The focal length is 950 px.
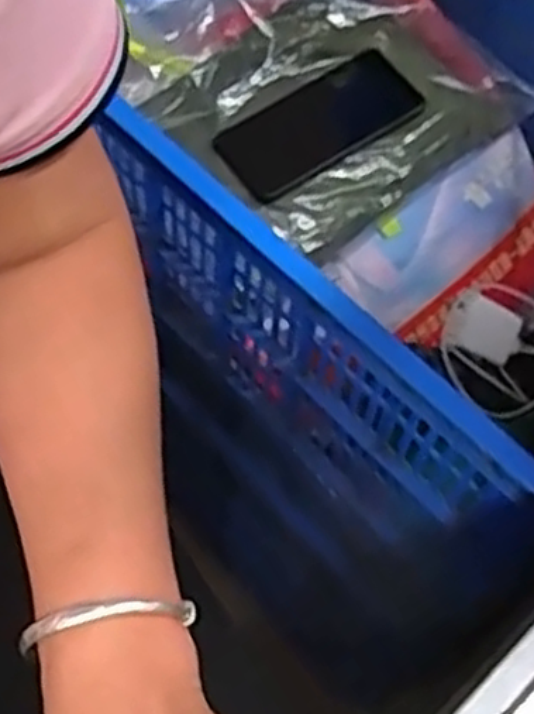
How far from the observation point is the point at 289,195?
0.784 metres

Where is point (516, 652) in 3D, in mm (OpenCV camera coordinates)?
(89, 106, 338)

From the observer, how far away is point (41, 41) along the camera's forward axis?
12.55 inches

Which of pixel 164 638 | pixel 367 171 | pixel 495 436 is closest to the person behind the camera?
pixel 164 638

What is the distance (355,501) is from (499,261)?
25.7 centimetres

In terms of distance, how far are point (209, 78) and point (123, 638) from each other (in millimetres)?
605

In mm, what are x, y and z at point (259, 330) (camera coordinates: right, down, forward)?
(-5, -19, 712)

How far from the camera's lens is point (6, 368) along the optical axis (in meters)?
0.397

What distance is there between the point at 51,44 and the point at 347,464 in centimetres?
47.5

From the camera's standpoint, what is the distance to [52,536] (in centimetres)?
34.8

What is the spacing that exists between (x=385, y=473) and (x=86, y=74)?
41.7 cm

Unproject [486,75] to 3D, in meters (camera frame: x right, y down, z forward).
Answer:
(0.186, -0.237, 0.833)

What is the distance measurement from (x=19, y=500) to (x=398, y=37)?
23.56 inches

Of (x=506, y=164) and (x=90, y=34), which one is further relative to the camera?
(x=506, y=164)

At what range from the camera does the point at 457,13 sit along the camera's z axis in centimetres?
90.8

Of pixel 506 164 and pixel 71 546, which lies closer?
pixel 71 546

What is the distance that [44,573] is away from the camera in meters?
0.342

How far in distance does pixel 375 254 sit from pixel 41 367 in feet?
1.576

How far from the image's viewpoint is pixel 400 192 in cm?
80.7

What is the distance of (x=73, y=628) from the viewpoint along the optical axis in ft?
1.041

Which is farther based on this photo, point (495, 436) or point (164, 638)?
point (495, 436)

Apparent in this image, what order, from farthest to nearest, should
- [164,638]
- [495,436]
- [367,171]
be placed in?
[367,171] > [495,436] > [164,638]

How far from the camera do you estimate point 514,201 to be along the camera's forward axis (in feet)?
2.806
